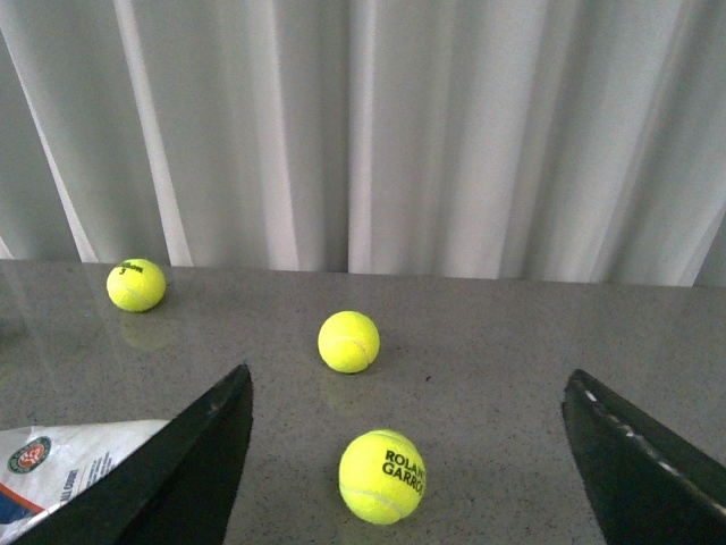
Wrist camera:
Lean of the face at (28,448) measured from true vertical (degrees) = 69
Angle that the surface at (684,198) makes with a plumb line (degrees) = 8
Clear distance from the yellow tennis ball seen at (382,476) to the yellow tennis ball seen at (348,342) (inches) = 4.9
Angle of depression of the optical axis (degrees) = 28
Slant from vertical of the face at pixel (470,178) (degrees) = 4
